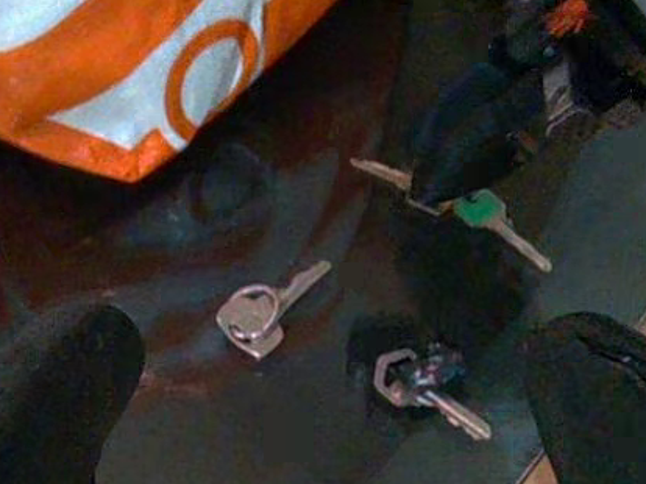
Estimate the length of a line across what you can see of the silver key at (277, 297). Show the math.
Real size ≈ 4.4 cm
Endpoints: (232, 343), (306, 269)
Size in the image = sqrt((306 - 232)^2 + (343 - 269)^2) = 105 px
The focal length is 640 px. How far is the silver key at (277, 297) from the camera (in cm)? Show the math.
Distance = focal length * real size / size in the image = 640 * 4.4 / 105 = 26.8 cm
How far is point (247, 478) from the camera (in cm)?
22.5
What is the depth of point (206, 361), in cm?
24.7
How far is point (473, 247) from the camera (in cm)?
26.5
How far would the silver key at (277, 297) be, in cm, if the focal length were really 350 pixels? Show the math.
Distance = focal length * real size / size in the image = 350 * 4.4 / 105 = 14.7 cm
